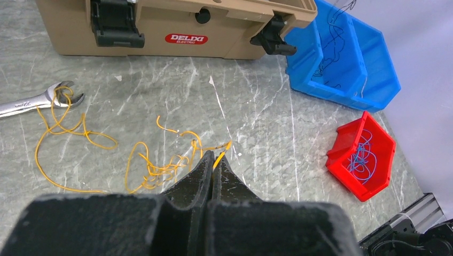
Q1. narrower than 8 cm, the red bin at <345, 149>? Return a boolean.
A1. False

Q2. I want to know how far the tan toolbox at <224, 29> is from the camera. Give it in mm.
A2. 404

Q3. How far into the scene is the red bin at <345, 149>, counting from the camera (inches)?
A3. 20.1

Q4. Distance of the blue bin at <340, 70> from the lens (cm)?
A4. 61.4

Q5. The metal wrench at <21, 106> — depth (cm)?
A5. 31.6

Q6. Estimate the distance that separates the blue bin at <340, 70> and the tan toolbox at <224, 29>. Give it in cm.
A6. 37.6

